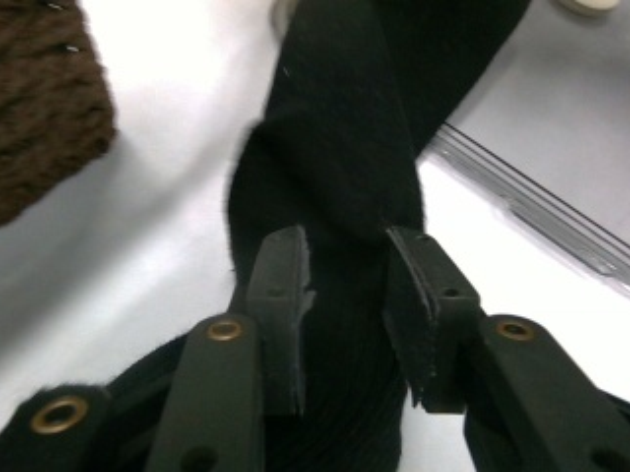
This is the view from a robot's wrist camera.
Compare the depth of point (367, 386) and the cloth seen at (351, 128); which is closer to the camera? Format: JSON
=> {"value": "point (367, 386)"}
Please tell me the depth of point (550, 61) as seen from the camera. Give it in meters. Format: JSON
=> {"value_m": 0.197}
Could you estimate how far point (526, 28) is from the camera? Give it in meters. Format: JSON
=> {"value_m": 0.206}
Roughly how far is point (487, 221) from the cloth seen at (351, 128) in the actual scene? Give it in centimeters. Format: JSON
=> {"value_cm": 6.4}
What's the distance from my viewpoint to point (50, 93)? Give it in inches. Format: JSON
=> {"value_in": 4.2}
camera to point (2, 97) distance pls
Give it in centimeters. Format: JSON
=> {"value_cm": 9.5}
